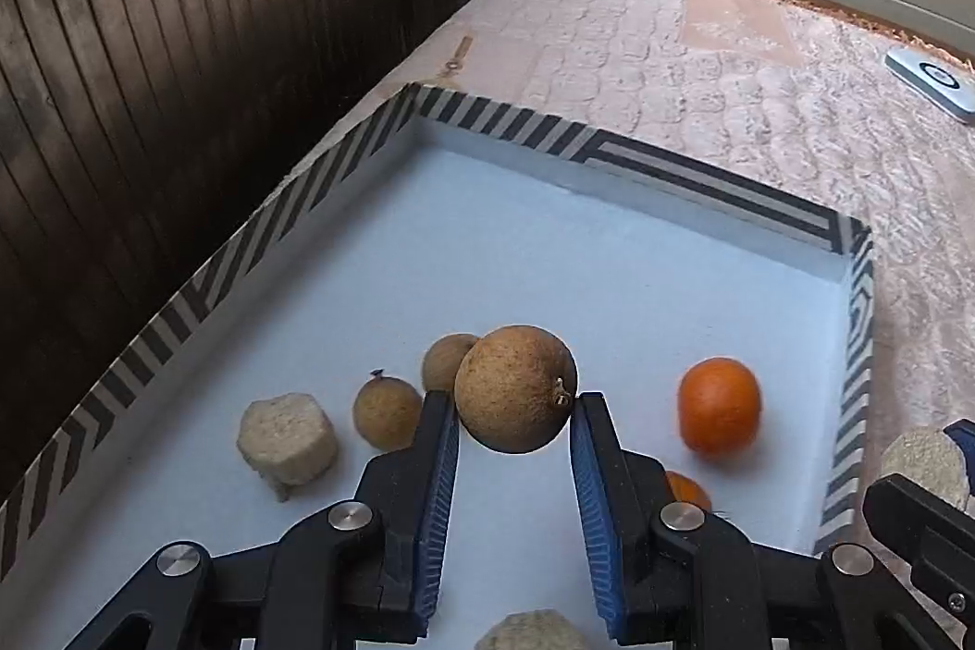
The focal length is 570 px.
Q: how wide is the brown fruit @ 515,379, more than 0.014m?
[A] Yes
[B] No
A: A
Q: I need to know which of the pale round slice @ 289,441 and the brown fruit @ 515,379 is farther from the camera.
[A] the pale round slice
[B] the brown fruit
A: A
